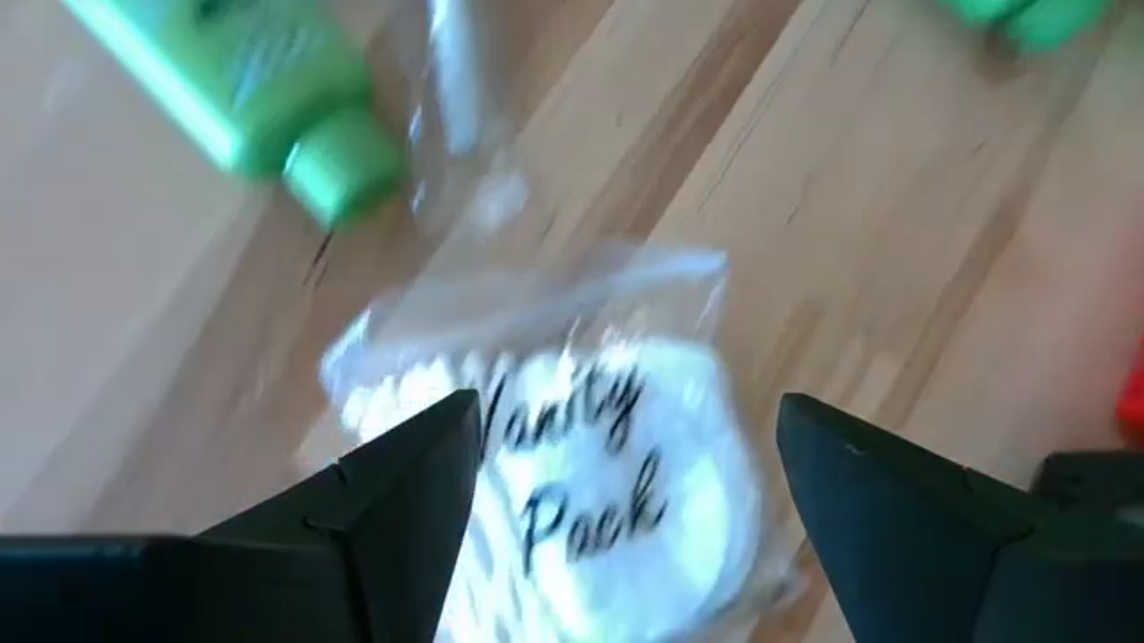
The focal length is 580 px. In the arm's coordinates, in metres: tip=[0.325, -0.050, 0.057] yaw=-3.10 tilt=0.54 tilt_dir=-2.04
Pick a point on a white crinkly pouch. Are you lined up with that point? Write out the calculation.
White crinkly pouch: pixel (617, 551)
Where the gripper would land: (596, 421)
Offset right in the picture ≈ 0.005 m
Offset up in the picture ≈ -0.028 m
Picture right, in the arm's axes = (cos(yaw), sin(yaw)) = (cos(-3.10), sin(-3.10)) = (-0.999, -0.042)
Picture up, in the arm's axes = (-sin(yaw), cos(yaw)) = (0.042, -0.999)
Move = offset right × picture right + offset up × picture up = 0.005 × (-0.999, -0.042) + (-0.028) × (0.042, -0.999) = (-0.006, 0.028) m
Goal = tip + move = (0.325, -0.050) + (-0.006, 0.028) = (0.319, -0.022) m
Distance to move = √((-0.006)² + 0.028²) = 0.029 m
Lined up (within 0.02 m)? 0.029 ≥ 0.02, so no
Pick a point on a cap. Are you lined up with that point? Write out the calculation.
Cap: pixel (344, 167)
Where the gripper would land: (596, 421)
Offset right in the picture ≈ -0.055 m
Offset up in the picture ≈ 0.055 m
Picture right, in the arm's axes = (cos(yaw), sin(yaw)) = (cos(-3.10), sin(-3.10)) = (-0.999, -0.042)
Picture up, in the arm's axes = (-sin(yaw), cos(yaw)) = (0.042, -0.999)
Move = offset right × picture right + offset up × picture up = -0.055 × (-0.999, -0.042) + 0.055 × (0.042, -0.999) = (0.057, -0.053) m
Goal = tip + move = (0.325, -0.050) + (0.057, -0.053) = (0.382, -0.103) m
Distance to move = √(0.057² + (-0.053)²) = 0.078 m
Lined up (within 0.02 m)? 0.078 ≥ 0.02, so no
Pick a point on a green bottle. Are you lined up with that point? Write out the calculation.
Green bottle: pixel (252, 68)
Where the gripper would land: (596, 421)
Offset right in the picture ≈ -0.072 m
Offset up in the picture ≈ 0.071 m
Picture right, in the arm's axes = (cos(yaw), sin(yaw)) = (cos(-3.10), sin(-3.10)) = (-0.999, -0.042)
Picture up, in the arm's axes = (-sin(yaw), cos(yaw)) = (0.042, -0.999)
Move = offset right × picture right + offset up × picture up = -0.072 × (-0.999, -0.042) + 0.071 × (0.042, -0.999) = (0.075, -0.068) m
Goal = tip + move = (0.325, -0.050) + (0.075, -0.068) = (0.400, -0.118) m
Distance to move = √(0.075² + (-0.068)²) = 0.101 m
Lined up (within 0.02 m)? 0.101 ≥ 0.02, so no
